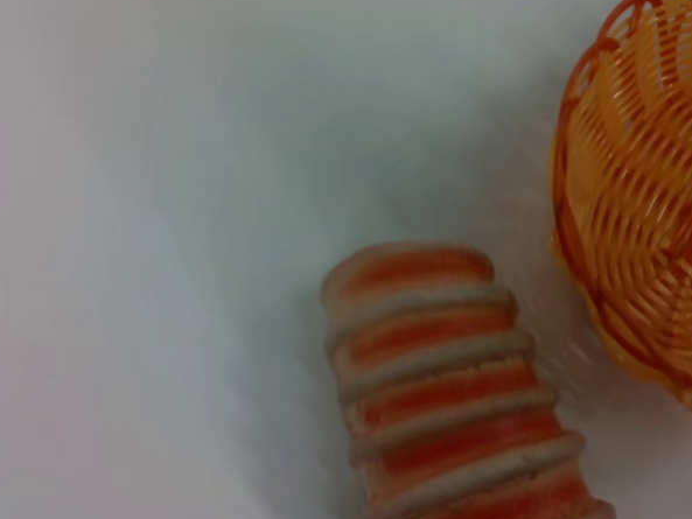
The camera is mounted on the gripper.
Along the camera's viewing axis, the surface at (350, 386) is 0.190 meters out.
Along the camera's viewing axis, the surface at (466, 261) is 0.206 meters out.
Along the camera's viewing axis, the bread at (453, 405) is 0.181 meters out.
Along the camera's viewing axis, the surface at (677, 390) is 0.191 meters out.
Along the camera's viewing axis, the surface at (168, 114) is 0.258 meters out.
